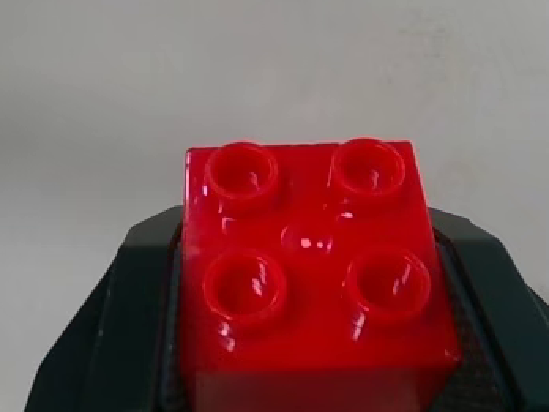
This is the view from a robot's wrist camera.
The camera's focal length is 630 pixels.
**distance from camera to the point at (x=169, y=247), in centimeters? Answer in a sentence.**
The point at (x=169, y=247) appears at a camera distance of 7.7 centimeters.

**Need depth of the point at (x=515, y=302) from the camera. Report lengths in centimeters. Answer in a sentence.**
Seen from the camera, the point at (x=515, y=302) lies at a depth of 7.0 centimeters.

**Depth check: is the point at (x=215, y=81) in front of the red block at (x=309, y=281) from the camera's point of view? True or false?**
False

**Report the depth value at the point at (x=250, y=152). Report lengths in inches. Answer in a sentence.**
The point at (x=250, y=152) is at a depth of 3.1 inches.

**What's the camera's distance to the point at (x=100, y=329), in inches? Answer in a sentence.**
The distance from the camera to the point at (x=100, y=329) is 2.6 inches.

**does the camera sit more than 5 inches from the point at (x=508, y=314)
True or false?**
False

